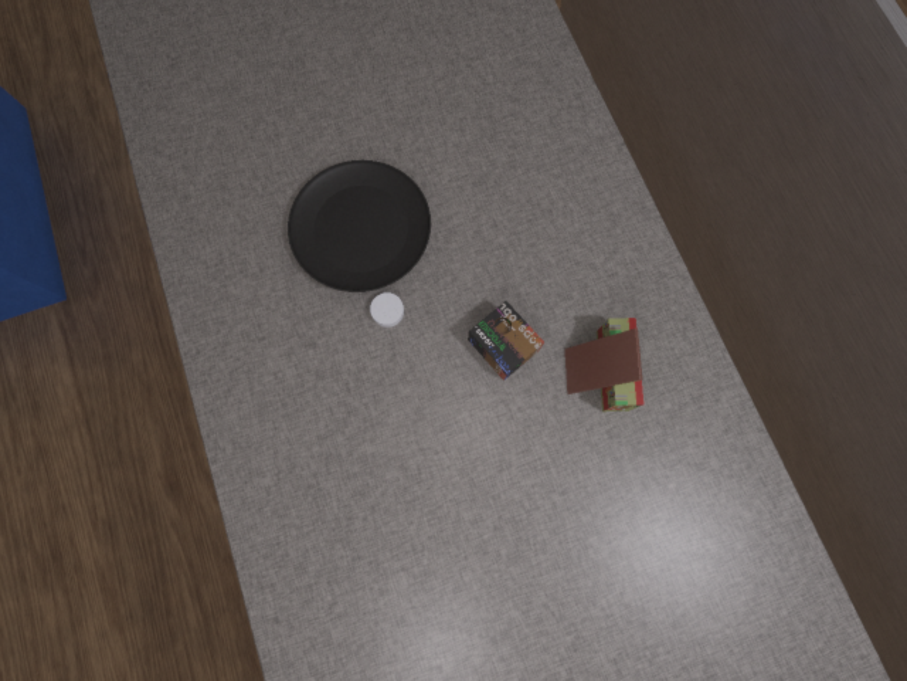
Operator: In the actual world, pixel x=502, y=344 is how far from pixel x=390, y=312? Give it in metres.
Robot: 0.145
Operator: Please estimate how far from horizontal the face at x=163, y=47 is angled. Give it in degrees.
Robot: 0
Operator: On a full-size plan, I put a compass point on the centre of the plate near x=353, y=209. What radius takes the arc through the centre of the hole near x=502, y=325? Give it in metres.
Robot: 0.228
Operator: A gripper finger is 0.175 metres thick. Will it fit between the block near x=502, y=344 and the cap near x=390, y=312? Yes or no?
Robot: no
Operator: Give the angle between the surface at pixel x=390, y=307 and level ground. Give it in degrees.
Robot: 0
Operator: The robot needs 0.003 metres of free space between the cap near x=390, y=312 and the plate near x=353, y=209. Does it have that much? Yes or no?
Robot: yes
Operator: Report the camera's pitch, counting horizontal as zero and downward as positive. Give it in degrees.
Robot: 76
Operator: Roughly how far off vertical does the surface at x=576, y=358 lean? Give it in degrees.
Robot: 32
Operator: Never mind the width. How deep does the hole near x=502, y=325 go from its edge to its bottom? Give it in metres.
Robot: 0.009
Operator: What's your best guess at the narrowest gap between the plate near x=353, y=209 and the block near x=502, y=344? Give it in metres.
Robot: 0.111
